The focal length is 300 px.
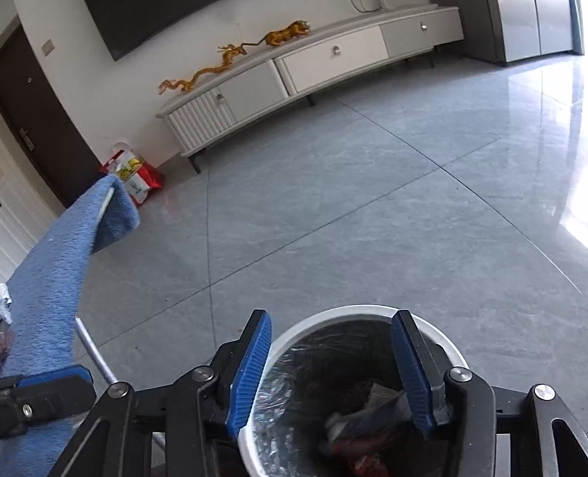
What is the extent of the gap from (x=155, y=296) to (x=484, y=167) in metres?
1.152

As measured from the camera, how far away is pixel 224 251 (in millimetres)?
948

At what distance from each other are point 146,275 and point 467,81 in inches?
68.57

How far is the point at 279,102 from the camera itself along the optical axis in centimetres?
141.3

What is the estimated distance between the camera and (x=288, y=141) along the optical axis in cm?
132.5

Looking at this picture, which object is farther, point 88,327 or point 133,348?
point 88,327

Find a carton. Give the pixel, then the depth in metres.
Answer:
[363, 437], 0.309 metres

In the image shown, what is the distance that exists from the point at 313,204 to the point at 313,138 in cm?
47.6

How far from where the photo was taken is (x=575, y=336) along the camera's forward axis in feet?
1.104

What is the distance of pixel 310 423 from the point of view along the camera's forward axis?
336 millimetres

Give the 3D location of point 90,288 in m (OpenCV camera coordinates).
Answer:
(-1.070, 0.249, 1.256)

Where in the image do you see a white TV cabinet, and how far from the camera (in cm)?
(305,73), 134.5 cm

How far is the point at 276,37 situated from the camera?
1.310 m

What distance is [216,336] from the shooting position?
717 millimetres

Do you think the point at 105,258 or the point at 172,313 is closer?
the point at 172,313

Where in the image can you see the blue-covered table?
(51,279)

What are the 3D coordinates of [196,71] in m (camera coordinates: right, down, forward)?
(-0.580, -0.936, 1.419)

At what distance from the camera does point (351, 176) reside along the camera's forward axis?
0.948 meters

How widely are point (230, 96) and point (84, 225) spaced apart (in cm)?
124.0

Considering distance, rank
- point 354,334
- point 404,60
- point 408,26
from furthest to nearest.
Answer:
point 404,60 > point 408,26 > point 354,334
